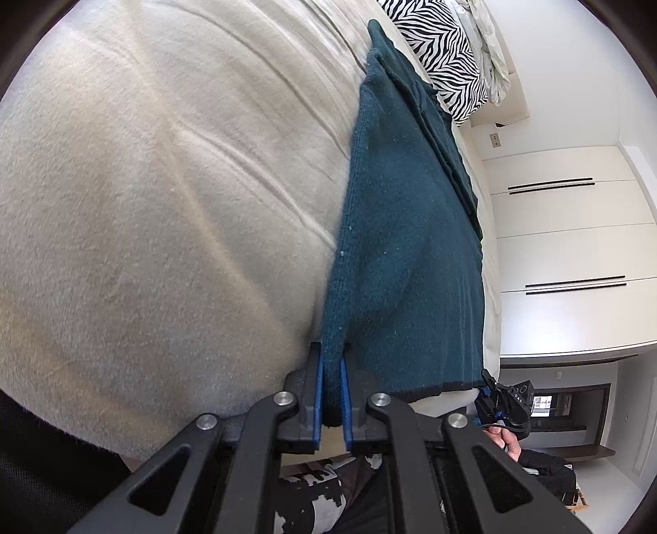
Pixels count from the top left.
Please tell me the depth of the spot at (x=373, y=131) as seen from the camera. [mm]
159 mm

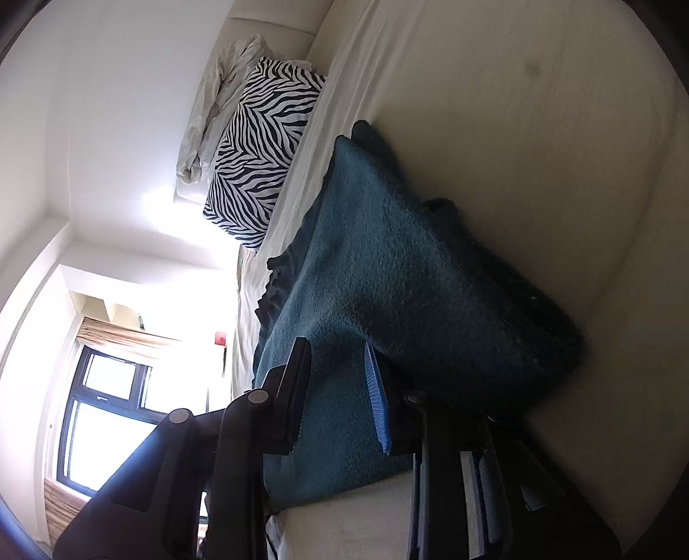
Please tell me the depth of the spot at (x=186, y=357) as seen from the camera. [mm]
2419 mm

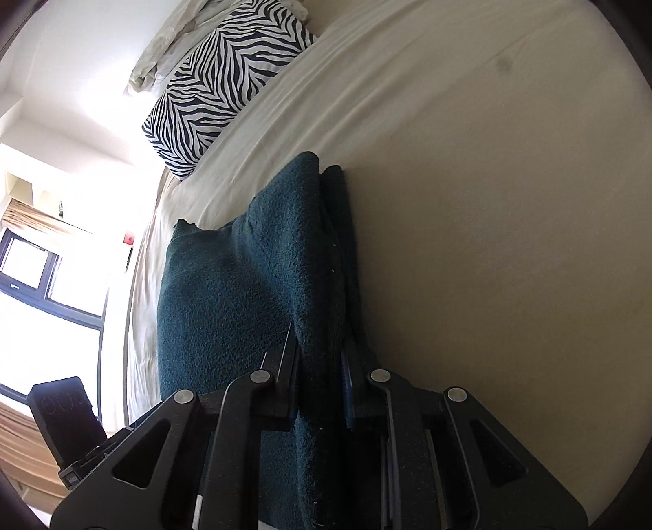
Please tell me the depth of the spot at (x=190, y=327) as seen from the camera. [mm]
160 mm

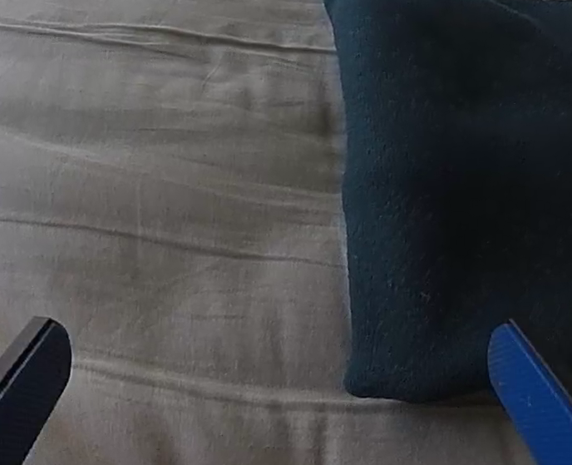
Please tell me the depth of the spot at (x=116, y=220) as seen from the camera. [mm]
222 mm

